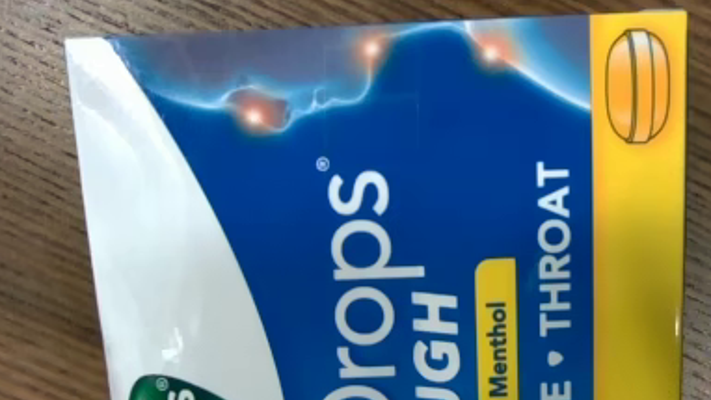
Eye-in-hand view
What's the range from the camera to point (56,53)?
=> 11.3 cm.
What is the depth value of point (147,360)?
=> About 8.4 cm.
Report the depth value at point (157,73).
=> I'd say 8.1 cm.
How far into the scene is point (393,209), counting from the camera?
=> It's about 7.8 cm away.
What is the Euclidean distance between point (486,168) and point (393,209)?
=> It's about 1.3 cm.
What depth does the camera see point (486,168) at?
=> Maybe 7.7 cm.
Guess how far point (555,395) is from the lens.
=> 7.7 cm.
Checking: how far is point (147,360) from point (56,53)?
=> They're about 6.1 cm apart.
